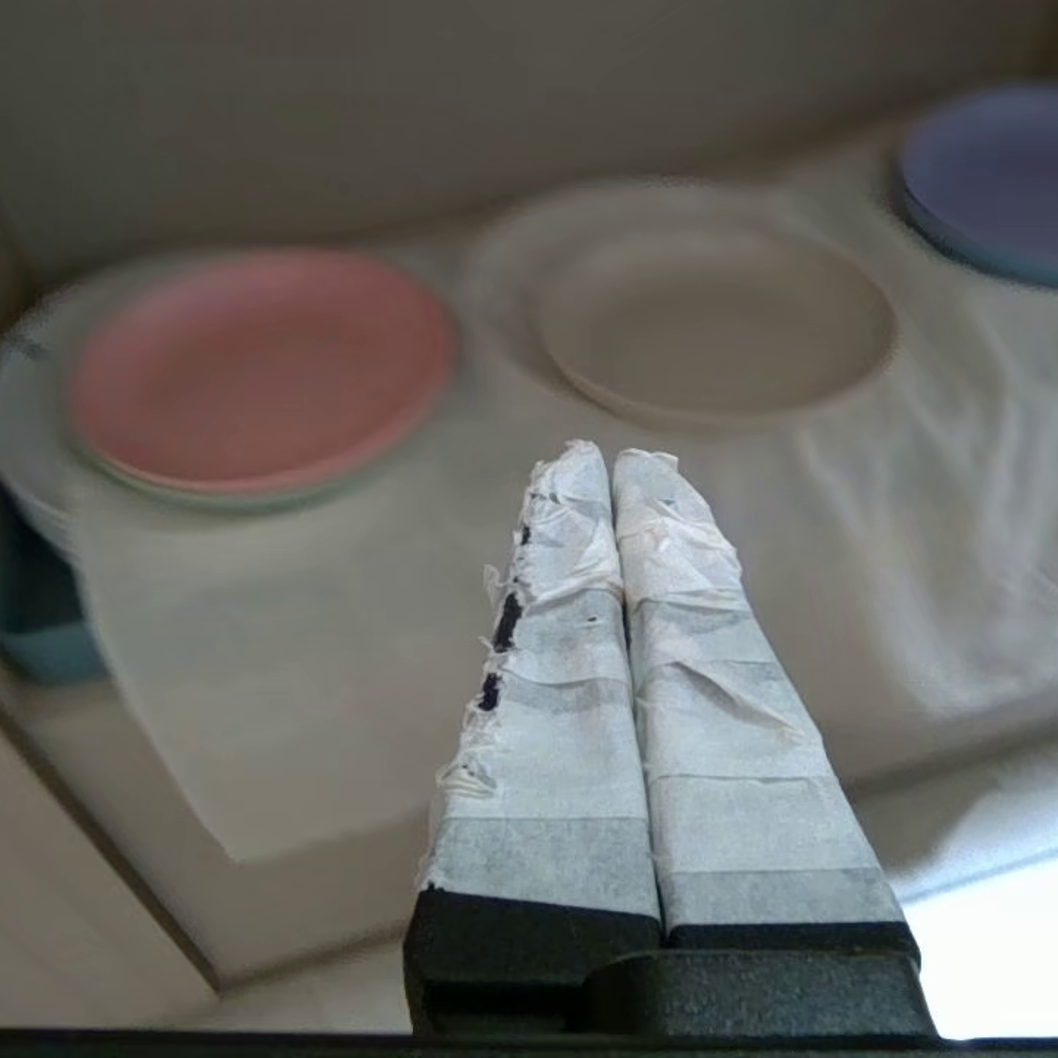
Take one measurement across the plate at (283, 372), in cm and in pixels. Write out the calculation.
Real span ≈ 19.9 cm
Edges: (70, 411), (453, 342)
Apparent span = sqrt((453 - 70)^2 + (411 - 342)^2) = 389 px
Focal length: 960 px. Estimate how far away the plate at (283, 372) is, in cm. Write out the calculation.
Depth = focal length * real span / apparent span = 960 * 19.9 / 389 = 49.1 cm
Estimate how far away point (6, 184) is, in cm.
62.2
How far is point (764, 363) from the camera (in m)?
0.533
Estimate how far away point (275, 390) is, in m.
0.518
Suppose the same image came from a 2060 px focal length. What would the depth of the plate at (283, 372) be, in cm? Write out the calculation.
Depth = focal length * real span / apparent span = 2060 * 19.9 / 389 = 105.4 cm
